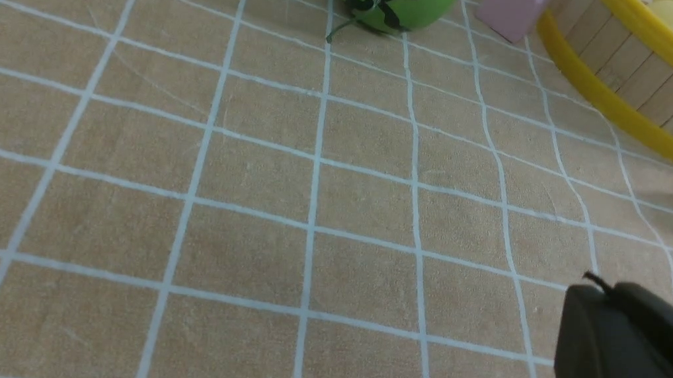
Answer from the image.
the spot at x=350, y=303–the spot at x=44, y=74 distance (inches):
5.9
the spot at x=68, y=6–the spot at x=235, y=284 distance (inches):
6.0
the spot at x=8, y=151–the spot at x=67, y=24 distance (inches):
3.0
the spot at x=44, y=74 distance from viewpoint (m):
0.242
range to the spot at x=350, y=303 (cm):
22.7
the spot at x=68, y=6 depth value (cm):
27.1
